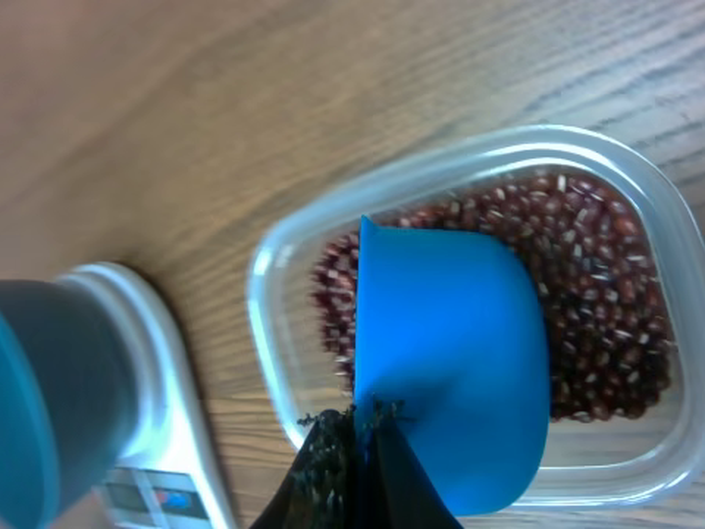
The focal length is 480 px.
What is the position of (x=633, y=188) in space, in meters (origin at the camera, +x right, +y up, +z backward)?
(0.073, 0.020, -0.121)

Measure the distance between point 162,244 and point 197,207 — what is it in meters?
0.049

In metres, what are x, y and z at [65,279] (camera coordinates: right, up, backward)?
(-0.203, -0.011, -0.342)

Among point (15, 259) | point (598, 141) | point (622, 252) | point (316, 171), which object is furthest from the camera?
point (15, 259)

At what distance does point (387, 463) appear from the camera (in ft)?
0.231

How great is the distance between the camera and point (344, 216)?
179 millimetres

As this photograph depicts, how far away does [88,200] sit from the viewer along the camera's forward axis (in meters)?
0.388

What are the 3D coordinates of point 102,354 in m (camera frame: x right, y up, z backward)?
(-0.156, -0.056, -0.301)

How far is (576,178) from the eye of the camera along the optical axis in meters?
0.155

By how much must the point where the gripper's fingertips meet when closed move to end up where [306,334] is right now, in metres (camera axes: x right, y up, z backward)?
(-0.024, 0.003, -0.120)

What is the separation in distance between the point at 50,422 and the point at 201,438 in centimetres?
10.6

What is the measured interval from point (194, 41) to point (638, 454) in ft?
1.022

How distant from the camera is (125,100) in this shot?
13.47 inches

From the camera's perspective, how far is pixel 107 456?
12.07 inches

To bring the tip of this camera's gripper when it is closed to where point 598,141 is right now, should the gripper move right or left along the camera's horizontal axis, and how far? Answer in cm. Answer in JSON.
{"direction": "right", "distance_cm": 6.3}

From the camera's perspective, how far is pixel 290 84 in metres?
0.263

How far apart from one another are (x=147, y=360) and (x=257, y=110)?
0.181m

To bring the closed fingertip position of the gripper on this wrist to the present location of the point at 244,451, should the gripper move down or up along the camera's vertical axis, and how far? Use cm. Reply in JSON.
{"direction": "down", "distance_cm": 9.6}

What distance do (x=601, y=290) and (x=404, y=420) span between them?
0.099 m

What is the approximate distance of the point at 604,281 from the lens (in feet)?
0.520

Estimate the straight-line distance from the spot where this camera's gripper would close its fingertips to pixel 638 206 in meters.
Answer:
0.092

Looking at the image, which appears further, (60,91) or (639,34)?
(60,91)

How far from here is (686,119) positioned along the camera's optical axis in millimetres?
169

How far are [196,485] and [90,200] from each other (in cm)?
23.5

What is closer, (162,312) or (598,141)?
(598,141)

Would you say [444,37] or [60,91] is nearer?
[444,37]

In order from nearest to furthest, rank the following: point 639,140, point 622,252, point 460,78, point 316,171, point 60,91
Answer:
1. point 622,252
2. point 639,140
3. point 460,78
4. point 316,171
5. point 60,91
